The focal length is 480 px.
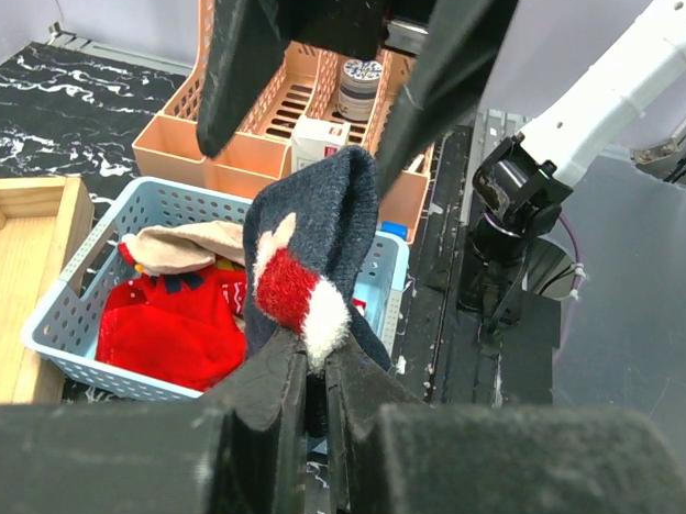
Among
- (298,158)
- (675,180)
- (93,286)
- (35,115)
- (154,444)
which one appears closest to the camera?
(154,444)

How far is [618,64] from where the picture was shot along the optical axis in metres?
0.416

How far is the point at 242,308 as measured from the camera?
0.466 m

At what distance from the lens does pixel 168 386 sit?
0.359 m

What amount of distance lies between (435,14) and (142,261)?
36.3 centimetres

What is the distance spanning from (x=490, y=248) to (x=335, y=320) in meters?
0.469

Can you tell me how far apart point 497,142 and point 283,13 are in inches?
24.01

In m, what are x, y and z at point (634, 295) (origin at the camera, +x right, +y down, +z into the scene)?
(0.346, 0.046, 0.574)

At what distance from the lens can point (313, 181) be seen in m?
0.131

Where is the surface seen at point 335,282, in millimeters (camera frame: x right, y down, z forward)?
(-2, 6, 114)

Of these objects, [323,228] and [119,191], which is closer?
[323,228]

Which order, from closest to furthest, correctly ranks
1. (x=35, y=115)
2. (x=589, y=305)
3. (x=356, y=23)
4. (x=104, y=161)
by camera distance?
(x=356, y=23) < (x=589, y=305) < (x=104, y=161) < (x=35, y=115)

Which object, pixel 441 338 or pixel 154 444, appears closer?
pixel 154 444

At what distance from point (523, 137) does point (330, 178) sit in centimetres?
40.2

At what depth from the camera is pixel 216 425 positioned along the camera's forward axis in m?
0.034

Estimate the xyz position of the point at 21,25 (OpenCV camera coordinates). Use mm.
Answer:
(-528, -380, 751)

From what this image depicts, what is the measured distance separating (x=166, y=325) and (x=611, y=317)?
482 mm

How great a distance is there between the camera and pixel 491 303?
530 millimetres

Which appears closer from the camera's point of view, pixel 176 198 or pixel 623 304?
pixel 176 198

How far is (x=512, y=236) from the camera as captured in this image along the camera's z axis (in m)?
0.516

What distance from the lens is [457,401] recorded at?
0.471 m

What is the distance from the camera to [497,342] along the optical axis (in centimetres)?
51.5

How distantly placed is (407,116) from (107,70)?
2.516ft
